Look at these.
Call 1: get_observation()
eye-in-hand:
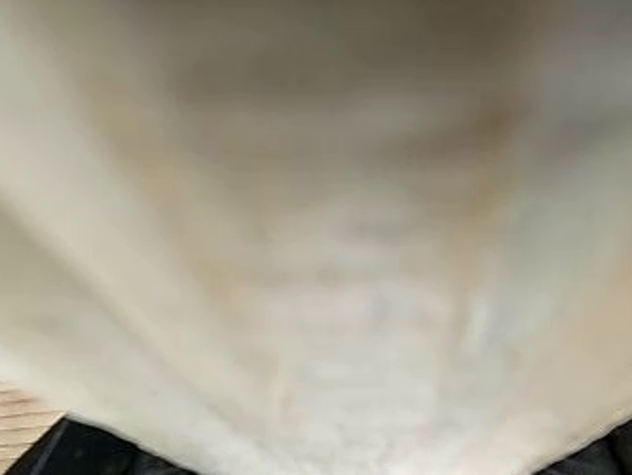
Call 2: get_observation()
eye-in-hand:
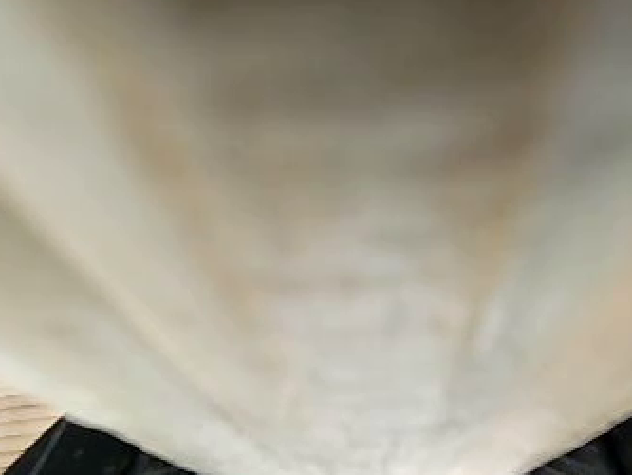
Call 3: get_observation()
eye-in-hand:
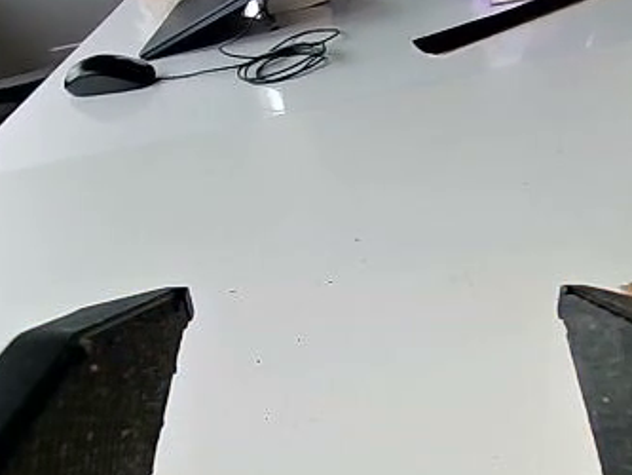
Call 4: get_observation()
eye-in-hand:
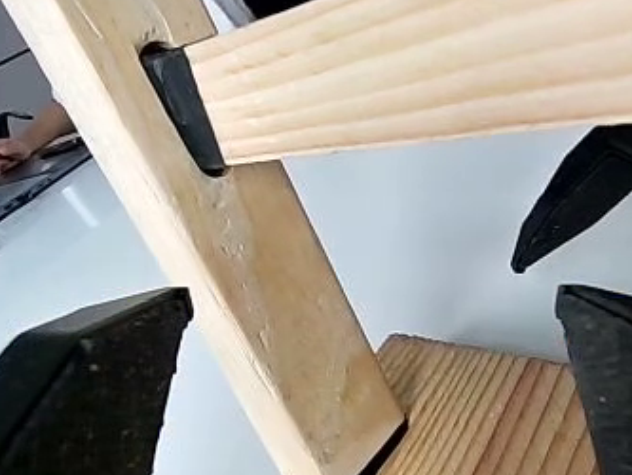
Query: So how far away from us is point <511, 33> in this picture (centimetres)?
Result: 7.6 centimetres
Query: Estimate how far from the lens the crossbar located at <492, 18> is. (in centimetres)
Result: 7.7 centimetres
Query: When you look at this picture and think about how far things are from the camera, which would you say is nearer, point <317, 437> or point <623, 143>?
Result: Point <317, 437>
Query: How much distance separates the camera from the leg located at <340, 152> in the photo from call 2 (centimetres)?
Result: 4.1 centimetres
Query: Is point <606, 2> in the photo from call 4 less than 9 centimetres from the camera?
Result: Yes
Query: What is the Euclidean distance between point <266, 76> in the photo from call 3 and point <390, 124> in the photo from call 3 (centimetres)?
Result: 21.5 centimetres
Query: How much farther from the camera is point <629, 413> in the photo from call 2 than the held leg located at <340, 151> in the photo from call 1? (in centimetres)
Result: 2.1 centimetres
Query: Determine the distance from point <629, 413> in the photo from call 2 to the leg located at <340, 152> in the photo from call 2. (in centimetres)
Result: 4.5 centimetres
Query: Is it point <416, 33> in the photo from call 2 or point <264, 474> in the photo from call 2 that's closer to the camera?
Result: Point <416, 33> in the photo from call 2
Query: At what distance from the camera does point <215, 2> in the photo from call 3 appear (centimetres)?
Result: 83.0 centimetres
